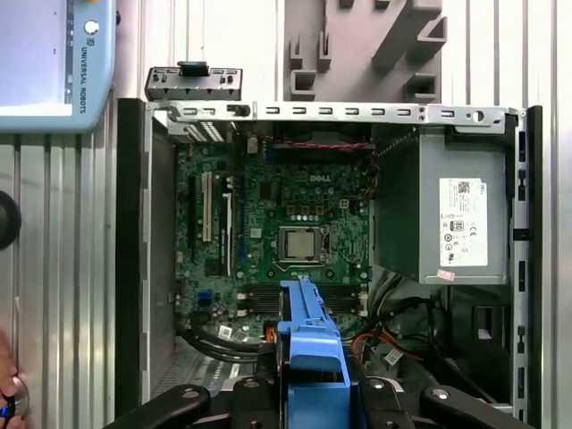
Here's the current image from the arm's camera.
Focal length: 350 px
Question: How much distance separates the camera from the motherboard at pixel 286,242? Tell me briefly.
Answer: About 44.1 centimetres from the camera.

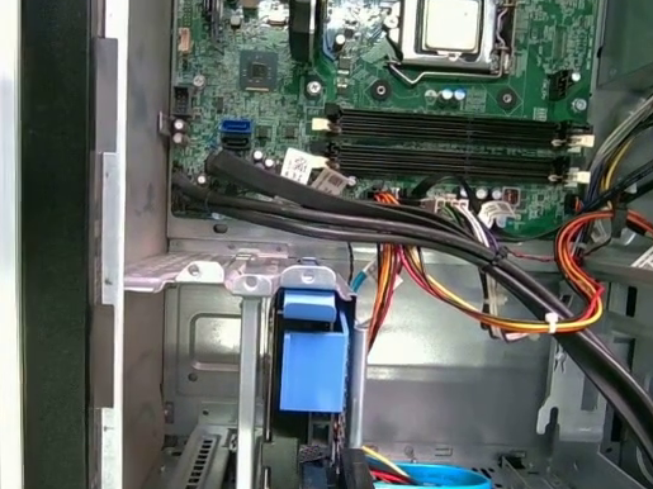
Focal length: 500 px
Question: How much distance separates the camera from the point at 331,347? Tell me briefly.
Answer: About 16.1 centimetres from the camera.

